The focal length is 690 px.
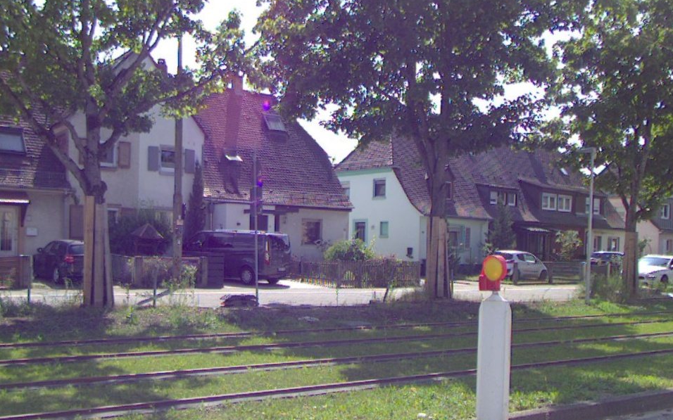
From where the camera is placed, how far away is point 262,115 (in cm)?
3656

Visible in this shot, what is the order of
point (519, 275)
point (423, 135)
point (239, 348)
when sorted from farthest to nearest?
1. point (519, 275)
2. point (423, 135)
3. point (239, 348)

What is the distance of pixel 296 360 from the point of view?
924 cm

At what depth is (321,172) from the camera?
3667 centimetres

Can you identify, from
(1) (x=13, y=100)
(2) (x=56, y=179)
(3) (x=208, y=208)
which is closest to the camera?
(1) (x=13, y=100)

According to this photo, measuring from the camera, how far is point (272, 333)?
39.3 feet

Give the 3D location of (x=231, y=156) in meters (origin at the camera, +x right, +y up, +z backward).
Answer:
(-5.24, 2.54, -34.11)

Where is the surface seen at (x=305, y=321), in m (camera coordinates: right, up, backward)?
(-0.66, -2.17, -13.98)

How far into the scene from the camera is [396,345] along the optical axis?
11.3m

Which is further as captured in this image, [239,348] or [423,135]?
[423,135]

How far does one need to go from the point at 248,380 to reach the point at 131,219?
19715 millimetres

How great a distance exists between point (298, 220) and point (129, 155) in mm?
9246

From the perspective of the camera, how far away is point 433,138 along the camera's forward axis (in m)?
21.1

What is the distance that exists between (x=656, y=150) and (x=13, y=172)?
24.0 m

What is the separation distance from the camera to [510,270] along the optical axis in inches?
1382

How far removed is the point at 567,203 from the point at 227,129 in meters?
27.8

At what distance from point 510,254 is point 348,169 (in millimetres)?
11399

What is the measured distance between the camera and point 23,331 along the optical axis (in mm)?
10950

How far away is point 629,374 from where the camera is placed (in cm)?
860

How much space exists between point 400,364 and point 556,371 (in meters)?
1.95

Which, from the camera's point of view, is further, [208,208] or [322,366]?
[208,208]

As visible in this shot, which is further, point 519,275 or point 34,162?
point 519,275

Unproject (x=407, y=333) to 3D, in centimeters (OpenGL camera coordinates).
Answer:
(126, -218, -1278)
